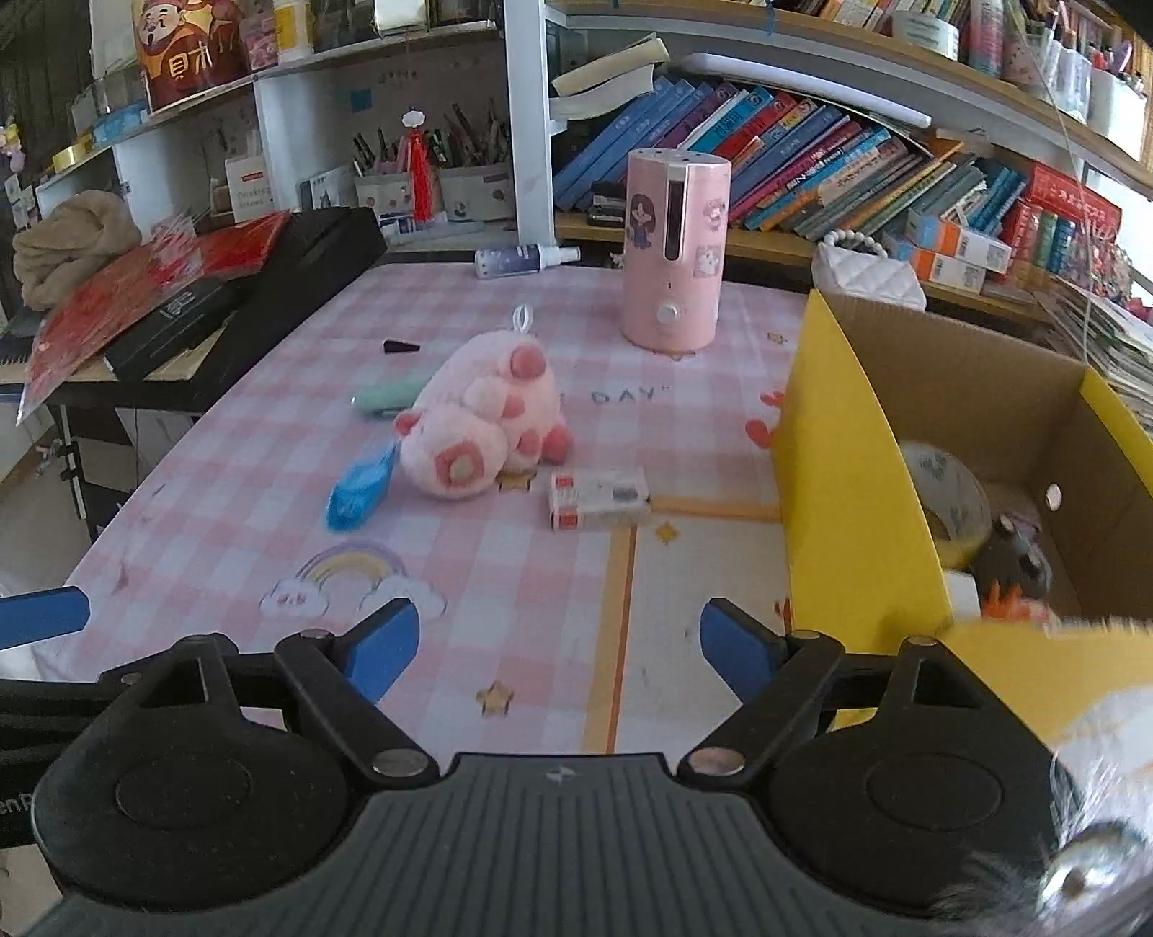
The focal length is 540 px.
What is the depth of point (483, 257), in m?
0.559
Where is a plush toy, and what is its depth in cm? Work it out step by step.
Pixel: (486, 414)
Opposite edges: (402, 442), (555, 385)
Size in the image = sqrt((555 - 402)**2 + (442 - 385)**2) = 163 px
Actual size ~ 9.5 cm
Distance = focal length * actual size / size in the image = 540 * 9.5 / 163 = 31.5 cm
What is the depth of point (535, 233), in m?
0.589
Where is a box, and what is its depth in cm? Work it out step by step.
Pixel: (586, 499)
Opposite edges: (550, 500), (648, 496)
Size in the image = sqrt((648 - 550)**2 + (500 - 496)**2) = 98 px
Actual size ~ 5.4 cm
Distance = focal length * actual size / size in the image = 540 * 5.4 / 98 = 29.8 cm
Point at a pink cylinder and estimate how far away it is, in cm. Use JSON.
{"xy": [678, 190], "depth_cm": 34.5}
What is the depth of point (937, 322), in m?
0.252
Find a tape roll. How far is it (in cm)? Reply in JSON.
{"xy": [950, 492], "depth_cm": 27.4}
